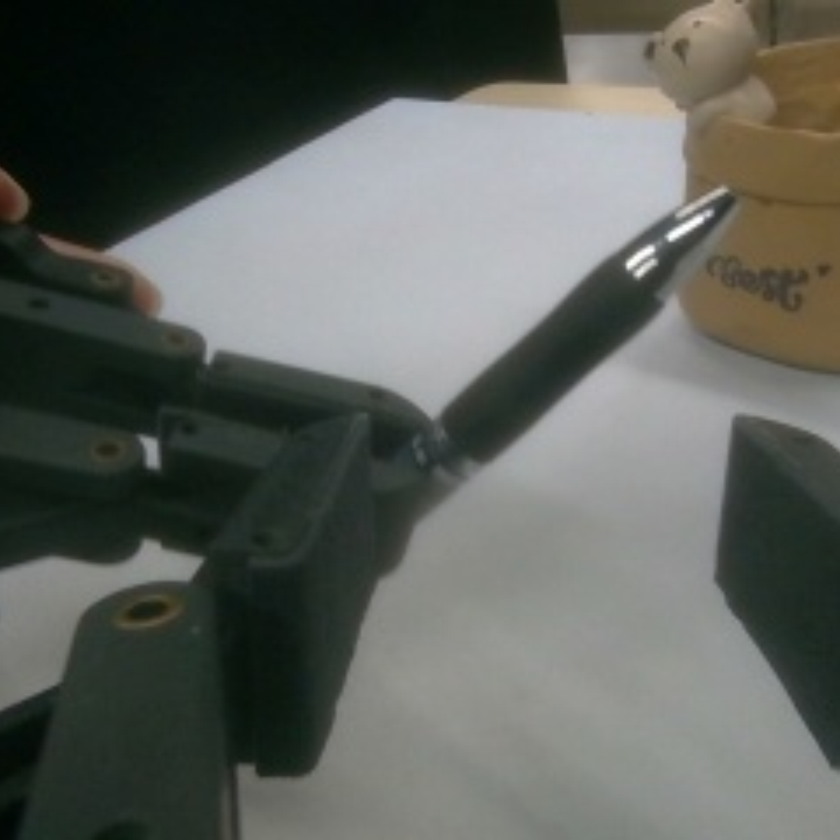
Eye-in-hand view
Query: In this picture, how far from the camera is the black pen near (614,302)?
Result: Around 0.106 metres.
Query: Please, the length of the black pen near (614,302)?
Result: close to 0.059 metres
